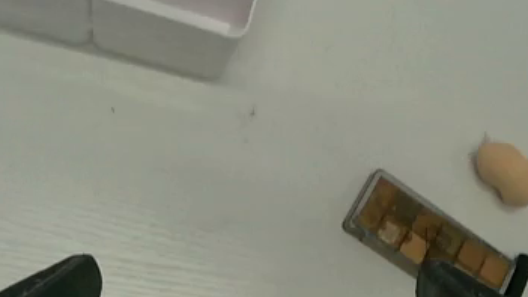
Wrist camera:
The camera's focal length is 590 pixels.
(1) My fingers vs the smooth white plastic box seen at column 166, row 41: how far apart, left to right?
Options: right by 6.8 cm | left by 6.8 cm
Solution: left by 6.8 cm
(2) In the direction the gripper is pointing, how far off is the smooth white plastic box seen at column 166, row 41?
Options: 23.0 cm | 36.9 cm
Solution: 23.0 cm
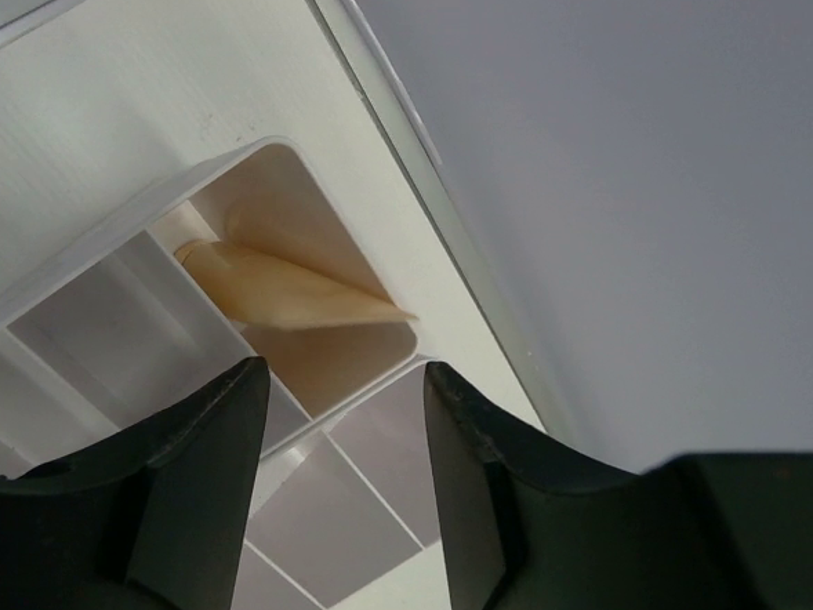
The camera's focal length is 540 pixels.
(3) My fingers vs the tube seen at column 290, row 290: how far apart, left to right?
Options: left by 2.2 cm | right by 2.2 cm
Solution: left by 2.2 cm
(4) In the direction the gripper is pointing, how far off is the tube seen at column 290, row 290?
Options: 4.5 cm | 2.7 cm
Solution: 4.5 cm
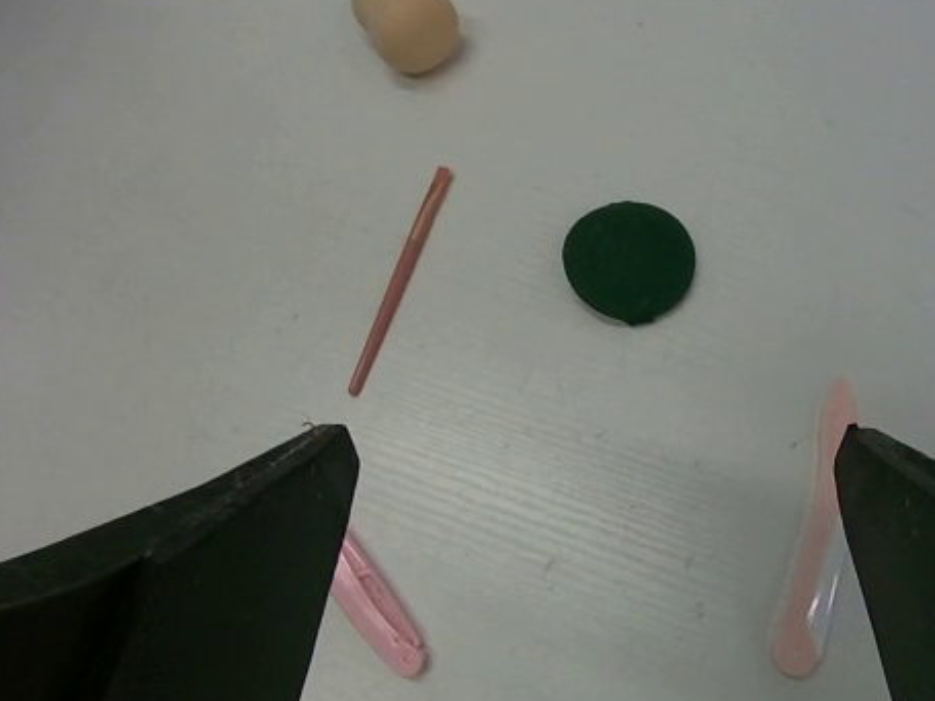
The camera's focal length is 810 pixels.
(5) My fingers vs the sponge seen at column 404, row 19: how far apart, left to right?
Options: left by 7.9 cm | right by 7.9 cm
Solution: left by 7.9 cm
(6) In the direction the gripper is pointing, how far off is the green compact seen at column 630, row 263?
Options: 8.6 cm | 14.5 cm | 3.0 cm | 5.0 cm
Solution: 14.5 cm
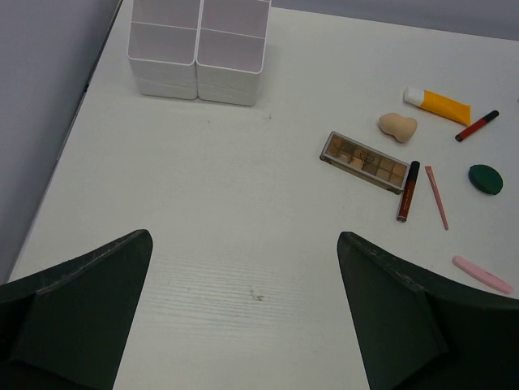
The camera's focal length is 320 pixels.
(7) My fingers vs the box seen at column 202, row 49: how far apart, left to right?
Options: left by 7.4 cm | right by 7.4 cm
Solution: left by 7.4 cm
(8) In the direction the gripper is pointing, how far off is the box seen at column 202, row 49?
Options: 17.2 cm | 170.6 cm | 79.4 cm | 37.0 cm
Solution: 37.0 cm
